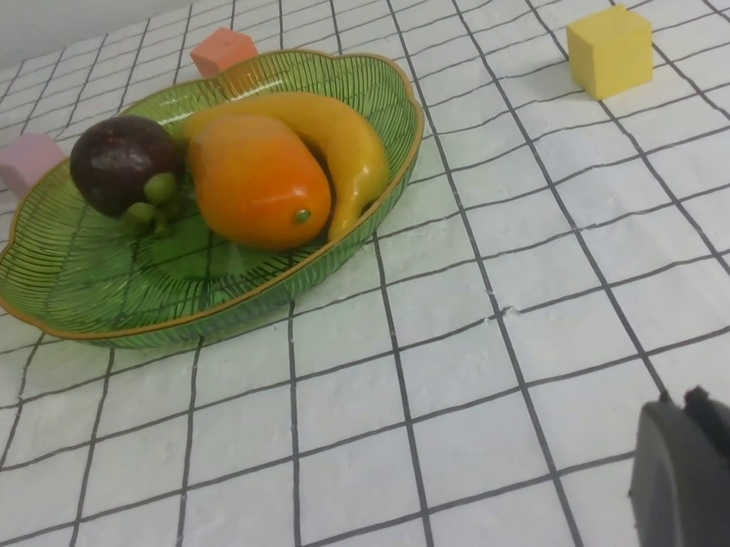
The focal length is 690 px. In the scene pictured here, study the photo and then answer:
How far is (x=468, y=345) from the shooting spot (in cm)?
29.0

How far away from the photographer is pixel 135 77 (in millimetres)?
644

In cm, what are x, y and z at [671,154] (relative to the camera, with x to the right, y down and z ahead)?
(15.2, -5.9, 33.6)

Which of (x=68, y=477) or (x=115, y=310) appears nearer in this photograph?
(x=68, y=477)

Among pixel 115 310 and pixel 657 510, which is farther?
pixel 115 310

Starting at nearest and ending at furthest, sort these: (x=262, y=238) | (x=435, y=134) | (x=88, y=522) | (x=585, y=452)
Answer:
(x=585, y=452) < (x=88, y=522) < (x=262, y=238) < (x=435, y=134)

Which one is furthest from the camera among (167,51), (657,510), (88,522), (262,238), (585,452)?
(167,51)

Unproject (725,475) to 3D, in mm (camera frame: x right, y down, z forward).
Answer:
(45, 25, 83)

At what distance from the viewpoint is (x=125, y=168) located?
1.293 ft

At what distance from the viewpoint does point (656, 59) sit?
399 mm

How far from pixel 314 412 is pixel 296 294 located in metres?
0.058

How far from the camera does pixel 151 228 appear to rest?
1.389ft

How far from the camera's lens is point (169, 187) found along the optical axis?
408 mm

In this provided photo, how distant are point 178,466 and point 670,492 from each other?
247 millimetres

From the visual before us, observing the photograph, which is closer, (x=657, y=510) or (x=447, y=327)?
(x=657, y=510)

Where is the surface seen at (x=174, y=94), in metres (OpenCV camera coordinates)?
(-0.127, -0.120, 0.477)

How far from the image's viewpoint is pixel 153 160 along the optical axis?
0.399 metres

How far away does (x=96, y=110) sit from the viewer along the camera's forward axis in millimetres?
613

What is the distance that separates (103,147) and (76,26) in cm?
46.3

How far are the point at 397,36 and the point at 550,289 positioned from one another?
12.08 inches

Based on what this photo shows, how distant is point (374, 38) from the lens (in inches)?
21.43

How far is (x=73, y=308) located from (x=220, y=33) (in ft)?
0.817

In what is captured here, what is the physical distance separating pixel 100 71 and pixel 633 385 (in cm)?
60.5
